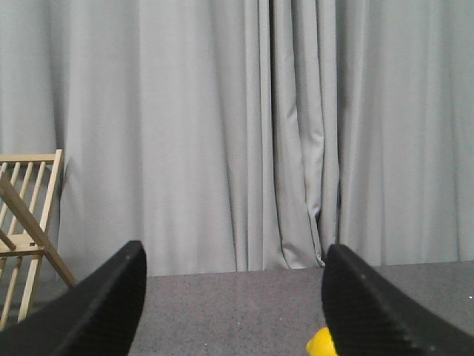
Please report the distance between the fingertips and the lemon. A rough figure will do.
=> 380 millimeters
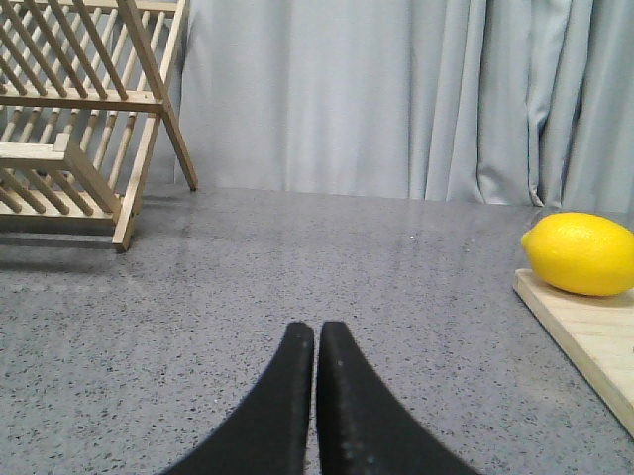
Please report the distance between the fingertips and the lemon. A rough figure will do.
=> 319 millimeters
